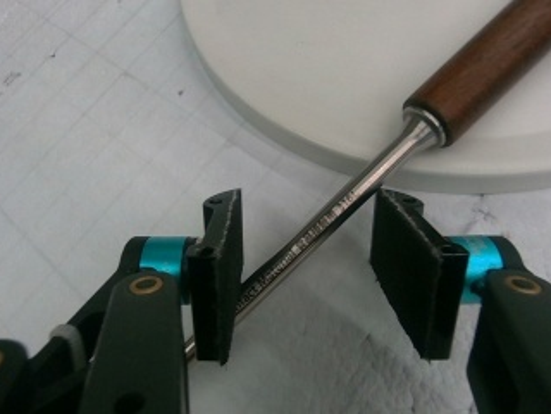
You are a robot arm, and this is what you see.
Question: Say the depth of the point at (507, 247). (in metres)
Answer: 0.075

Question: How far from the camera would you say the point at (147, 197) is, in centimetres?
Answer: 12.9

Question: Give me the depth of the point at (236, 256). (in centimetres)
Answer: 8.5

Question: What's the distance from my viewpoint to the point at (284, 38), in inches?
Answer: 5.0

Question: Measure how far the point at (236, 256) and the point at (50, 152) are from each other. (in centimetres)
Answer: 10.3

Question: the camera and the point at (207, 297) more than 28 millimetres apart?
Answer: yes

